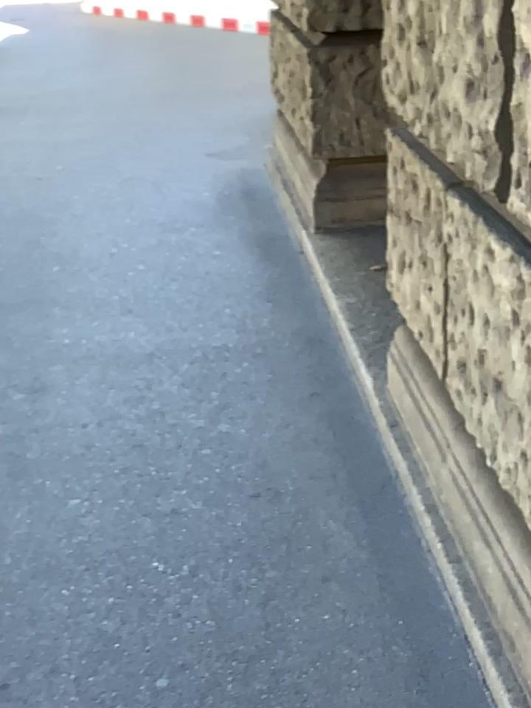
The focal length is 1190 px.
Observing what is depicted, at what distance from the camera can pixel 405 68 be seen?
2.60 metres

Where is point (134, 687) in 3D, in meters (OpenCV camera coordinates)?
(-0.24, 0.62, 2.27)

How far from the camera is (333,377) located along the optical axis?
11.8ft

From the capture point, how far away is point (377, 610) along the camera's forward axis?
242 cm

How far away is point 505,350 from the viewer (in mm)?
2012

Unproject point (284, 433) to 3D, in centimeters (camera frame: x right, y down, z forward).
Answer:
(5, 21, 324)

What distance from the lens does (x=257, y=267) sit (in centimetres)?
467

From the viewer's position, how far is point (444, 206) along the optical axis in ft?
7.77

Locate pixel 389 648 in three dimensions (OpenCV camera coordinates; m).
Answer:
(0.24, 0.56, 2.30)

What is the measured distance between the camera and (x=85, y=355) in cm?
392

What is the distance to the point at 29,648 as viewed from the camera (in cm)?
241

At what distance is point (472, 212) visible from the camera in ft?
7.03
